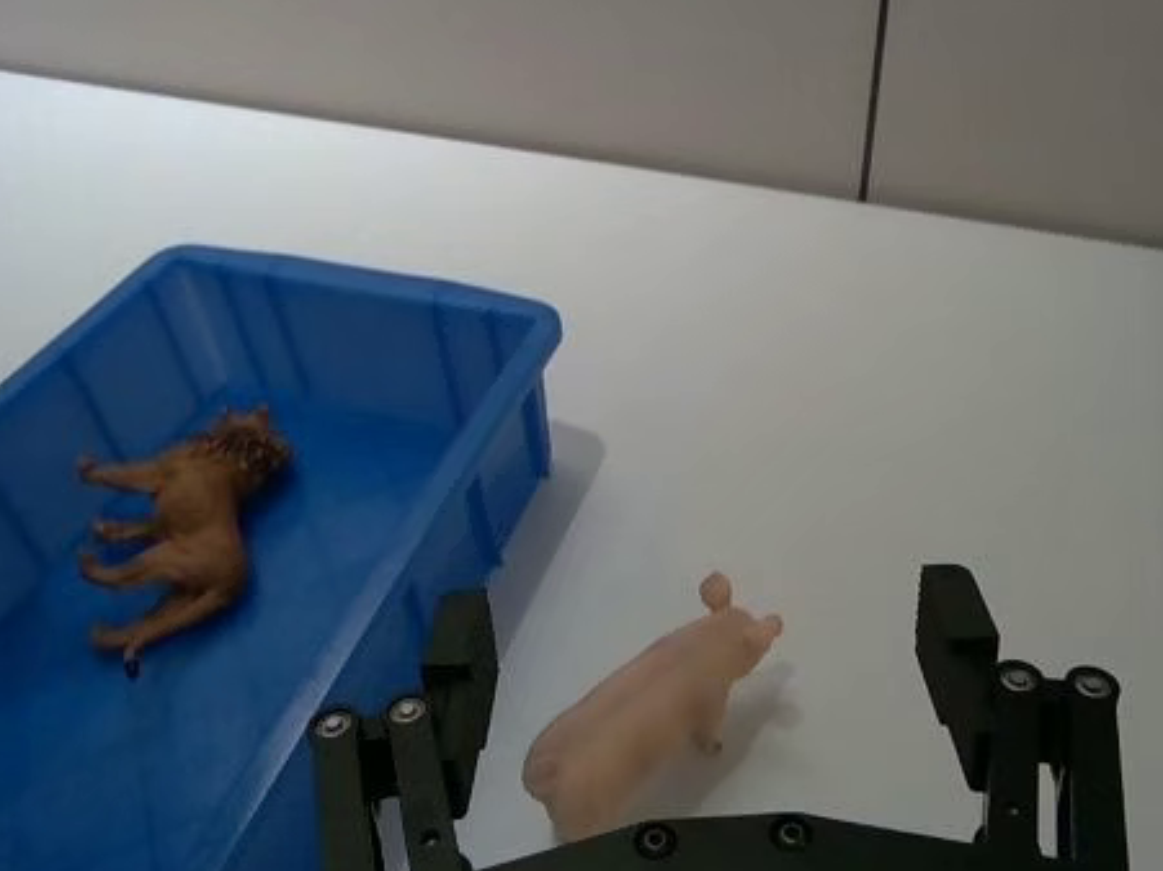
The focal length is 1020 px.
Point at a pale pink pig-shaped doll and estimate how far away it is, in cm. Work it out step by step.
Position in the image: (661, 702)
Edges: (549, 816), (760, 620)
Size in the image = √((760 - 549)² + (816 - 620)²) = 288 px
Physical size ≈ 8.3 cm
Depth = focal length · physical size / size in the image = 1020 · 8.3 / 288 = 29.4 cm
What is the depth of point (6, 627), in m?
0.357
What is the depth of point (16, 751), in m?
0.323
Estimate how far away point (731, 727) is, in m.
0.333
